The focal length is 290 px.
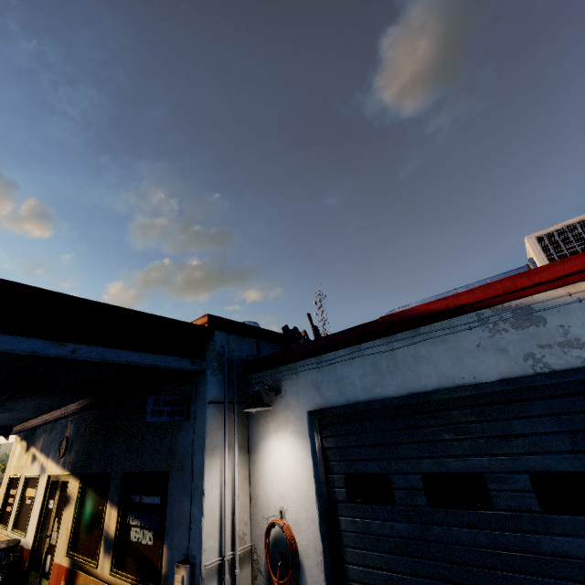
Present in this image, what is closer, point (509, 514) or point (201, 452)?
point (509, 514)

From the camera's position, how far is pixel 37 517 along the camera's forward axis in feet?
27.1

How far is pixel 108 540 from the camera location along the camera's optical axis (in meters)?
5.60

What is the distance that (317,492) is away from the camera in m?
4.16

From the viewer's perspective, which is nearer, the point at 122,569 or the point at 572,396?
the point at 572,396

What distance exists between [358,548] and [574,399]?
3.07 metres

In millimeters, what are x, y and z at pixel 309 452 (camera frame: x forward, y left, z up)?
(4387, -254, -2406)

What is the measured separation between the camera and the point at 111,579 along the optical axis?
5191 millimetres

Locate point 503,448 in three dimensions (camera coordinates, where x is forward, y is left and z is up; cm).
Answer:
(313, -225, -167)

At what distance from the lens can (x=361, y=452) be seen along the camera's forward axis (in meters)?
4.07

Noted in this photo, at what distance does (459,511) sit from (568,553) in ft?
2.86

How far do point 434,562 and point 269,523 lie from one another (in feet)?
7.56

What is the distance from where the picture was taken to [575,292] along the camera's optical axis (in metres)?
2.96

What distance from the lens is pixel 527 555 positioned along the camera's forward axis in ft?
9.18

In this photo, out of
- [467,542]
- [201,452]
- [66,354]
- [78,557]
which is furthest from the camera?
[78,557]

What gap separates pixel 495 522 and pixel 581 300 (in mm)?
2420

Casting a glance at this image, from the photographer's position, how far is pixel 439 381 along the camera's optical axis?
354cm

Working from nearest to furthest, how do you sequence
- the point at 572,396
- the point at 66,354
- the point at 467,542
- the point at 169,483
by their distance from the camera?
the point at 572,396
the point at 467,542
the point at 66,354
the point at 169,483

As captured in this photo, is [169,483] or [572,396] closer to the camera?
[572,396]

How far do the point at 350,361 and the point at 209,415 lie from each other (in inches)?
98.0

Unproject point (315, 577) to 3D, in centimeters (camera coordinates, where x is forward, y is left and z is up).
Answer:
(383, -31, -373)

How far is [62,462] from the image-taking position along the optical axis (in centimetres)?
820

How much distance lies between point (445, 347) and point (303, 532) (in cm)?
323
